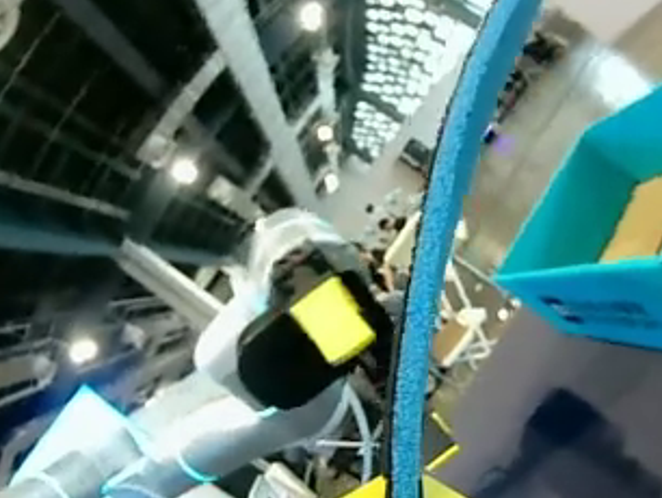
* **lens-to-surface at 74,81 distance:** 428 cm.
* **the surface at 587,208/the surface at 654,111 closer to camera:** The surface at 654,111.
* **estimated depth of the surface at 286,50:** 690 cm.
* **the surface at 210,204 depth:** 771 cm.
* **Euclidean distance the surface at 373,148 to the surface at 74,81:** 493 cm.
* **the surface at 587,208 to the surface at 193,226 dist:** 759 cm.
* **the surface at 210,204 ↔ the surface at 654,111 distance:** 768 cm.
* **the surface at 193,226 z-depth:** 767 cm.
